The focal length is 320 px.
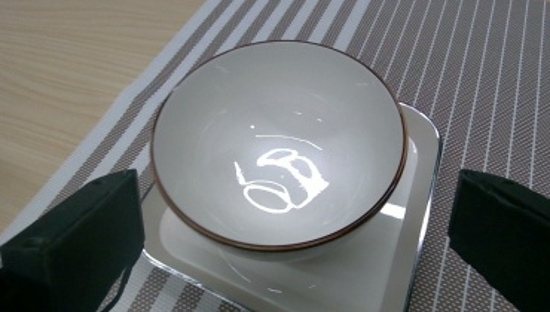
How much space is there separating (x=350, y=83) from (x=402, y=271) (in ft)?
0.335

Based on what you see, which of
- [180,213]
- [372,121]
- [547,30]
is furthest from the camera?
[547,30]

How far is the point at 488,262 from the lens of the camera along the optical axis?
7.7cm

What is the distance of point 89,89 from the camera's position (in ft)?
0.868

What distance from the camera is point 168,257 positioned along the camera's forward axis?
0.609ft

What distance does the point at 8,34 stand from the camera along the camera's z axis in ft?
1.029

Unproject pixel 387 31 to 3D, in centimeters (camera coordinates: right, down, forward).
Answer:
(9.5, -10.6, 27.7)

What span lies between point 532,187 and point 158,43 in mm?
301

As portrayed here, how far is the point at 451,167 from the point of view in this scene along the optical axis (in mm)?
205

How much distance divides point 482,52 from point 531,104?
0.185ft

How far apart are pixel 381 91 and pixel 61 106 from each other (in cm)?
24.7

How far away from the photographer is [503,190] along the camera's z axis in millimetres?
73

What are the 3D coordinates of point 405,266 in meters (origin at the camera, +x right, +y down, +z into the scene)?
(0.069, 0.059, 0.172)

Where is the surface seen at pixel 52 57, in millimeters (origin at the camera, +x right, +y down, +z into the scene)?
(-205, -91, 291)

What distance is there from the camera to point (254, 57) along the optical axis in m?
0.173

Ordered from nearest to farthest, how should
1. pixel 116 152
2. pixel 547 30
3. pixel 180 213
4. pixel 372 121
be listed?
1. pixel 180 213
2. pixel 372 121
3. pixel 116 152
4. pixel 547 30

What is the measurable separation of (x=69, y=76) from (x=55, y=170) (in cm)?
9.7

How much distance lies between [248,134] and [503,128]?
0.171m

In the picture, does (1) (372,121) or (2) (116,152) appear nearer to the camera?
(1) (372,121)

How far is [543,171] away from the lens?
0.200m

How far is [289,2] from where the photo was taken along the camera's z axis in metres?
0.308

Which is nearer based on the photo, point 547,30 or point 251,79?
point 251,79

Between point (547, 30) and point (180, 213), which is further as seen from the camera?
point (547, 30)
